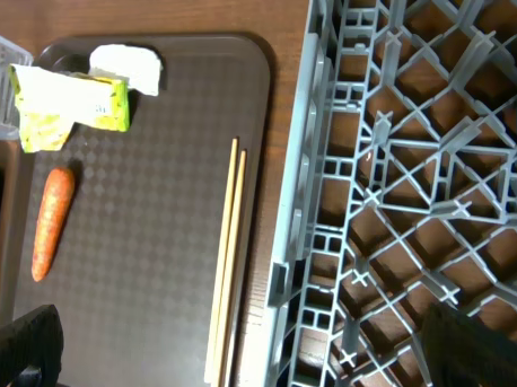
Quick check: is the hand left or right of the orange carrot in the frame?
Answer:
right
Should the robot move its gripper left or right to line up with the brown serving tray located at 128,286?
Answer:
left
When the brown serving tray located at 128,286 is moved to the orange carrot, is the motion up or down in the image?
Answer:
up
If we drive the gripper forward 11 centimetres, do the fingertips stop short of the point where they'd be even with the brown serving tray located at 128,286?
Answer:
yes
